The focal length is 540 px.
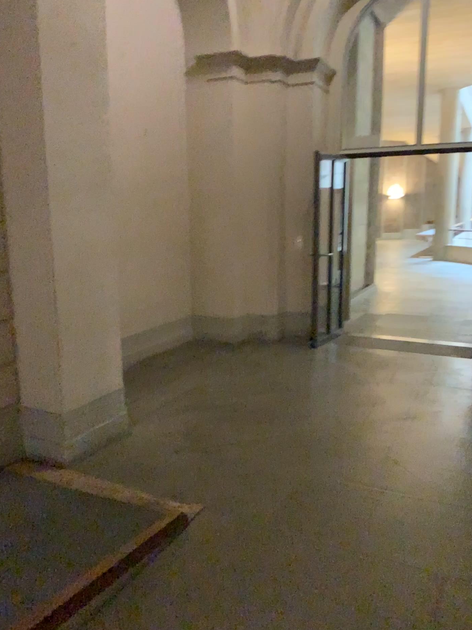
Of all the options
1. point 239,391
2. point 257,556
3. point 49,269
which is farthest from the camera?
point 239,391

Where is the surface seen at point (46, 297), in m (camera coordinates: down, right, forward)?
(-0.10, -1.09, 3.13)

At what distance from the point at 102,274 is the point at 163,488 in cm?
136

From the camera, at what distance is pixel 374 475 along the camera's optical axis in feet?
10.3

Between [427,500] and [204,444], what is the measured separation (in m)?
1.42

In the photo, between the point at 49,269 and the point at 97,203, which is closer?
the point at 49,269

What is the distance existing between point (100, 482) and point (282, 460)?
1099 millimetres

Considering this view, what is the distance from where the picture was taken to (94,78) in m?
3.22

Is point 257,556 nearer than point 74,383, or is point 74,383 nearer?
point 257,556

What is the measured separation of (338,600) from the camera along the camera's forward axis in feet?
7.09

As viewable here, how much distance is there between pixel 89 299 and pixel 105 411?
761mm

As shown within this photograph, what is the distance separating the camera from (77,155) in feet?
10.4

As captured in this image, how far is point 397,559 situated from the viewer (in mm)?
2399

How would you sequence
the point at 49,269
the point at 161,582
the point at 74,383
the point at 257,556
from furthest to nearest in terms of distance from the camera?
1. the point at 74,383
2. the point at 49,269
3. the point at 257,556
4. the point at 161,582

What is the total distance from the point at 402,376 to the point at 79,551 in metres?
3.38

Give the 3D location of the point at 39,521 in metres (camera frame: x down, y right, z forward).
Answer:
(0.99, -0.94, 2.62)

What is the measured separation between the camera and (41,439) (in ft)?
10.9

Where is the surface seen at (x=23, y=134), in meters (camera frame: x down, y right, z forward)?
(-1.01, -1.19, 3.04)

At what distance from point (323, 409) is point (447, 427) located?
895 mm

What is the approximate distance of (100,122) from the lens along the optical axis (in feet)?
10.8

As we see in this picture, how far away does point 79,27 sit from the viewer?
310cm

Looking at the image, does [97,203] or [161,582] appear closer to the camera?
[161,582]

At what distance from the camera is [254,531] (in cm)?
261
